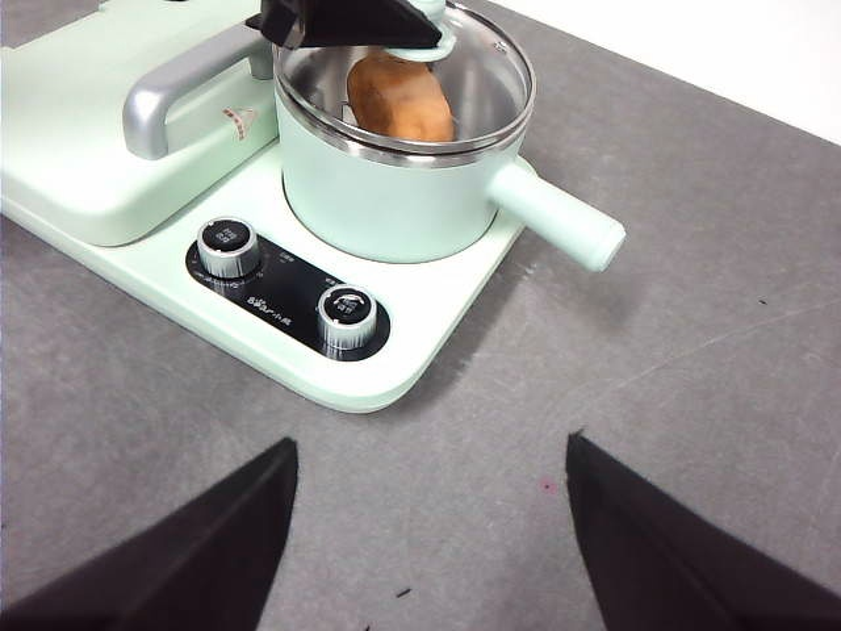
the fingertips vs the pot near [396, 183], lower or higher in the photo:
lower
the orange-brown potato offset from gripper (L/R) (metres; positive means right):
-0.019
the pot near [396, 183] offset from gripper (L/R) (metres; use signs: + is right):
-0.020
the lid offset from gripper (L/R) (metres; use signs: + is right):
0.040
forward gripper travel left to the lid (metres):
0.309
